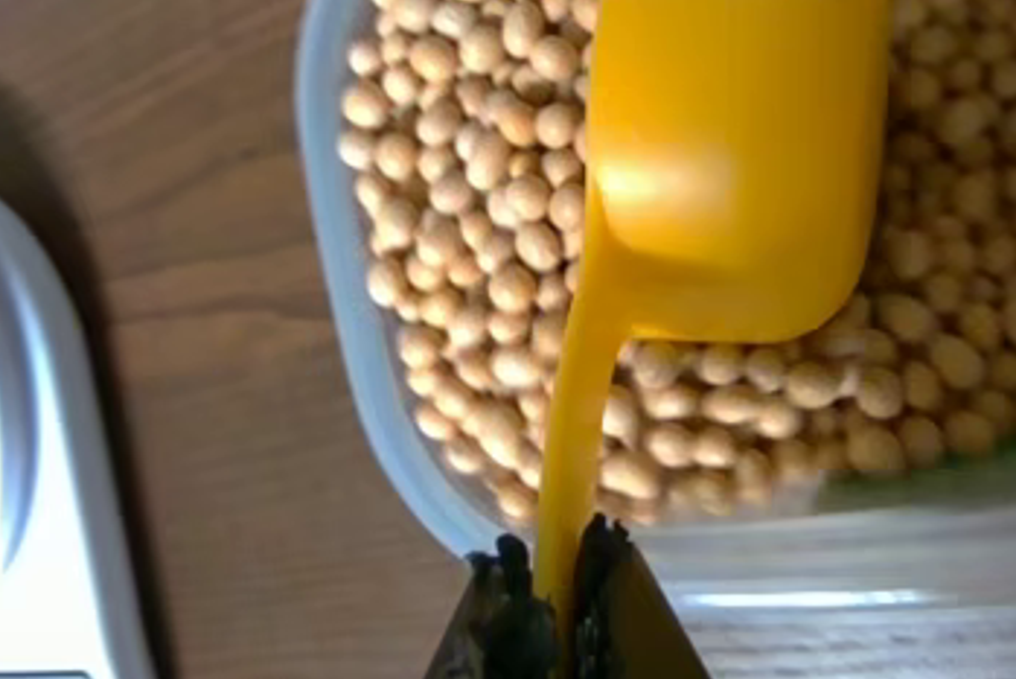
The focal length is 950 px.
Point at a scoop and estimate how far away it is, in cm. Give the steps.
Position in the image: (743, 21)
Edges: (585, 241), (857, 274)
Span in pixels = sqrt((857 - 585)**2 + (274 - 241)**2) = 274 px
Physical span ~ 3.4 cm
Distance = focal length * physical span / span in pixels = 950 * 3.4 / 274 = 11.8 cm
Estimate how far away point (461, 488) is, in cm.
13.9
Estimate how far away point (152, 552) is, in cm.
28.1
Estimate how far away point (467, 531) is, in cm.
13.9
